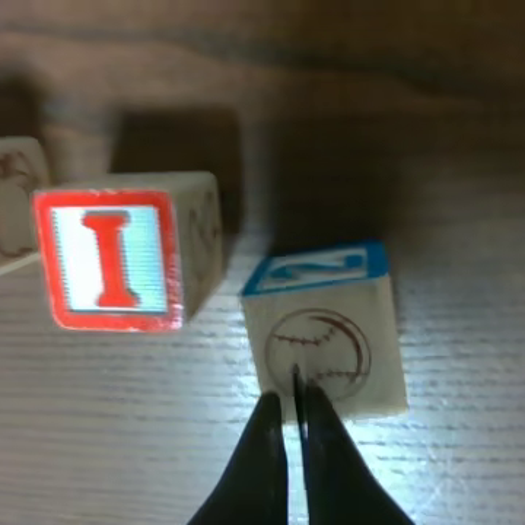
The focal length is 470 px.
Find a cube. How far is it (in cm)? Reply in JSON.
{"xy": [317, 298], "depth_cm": 9.5}
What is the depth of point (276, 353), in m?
0.098
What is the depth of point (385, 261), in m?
0.102
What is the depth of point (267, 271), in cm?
10.9
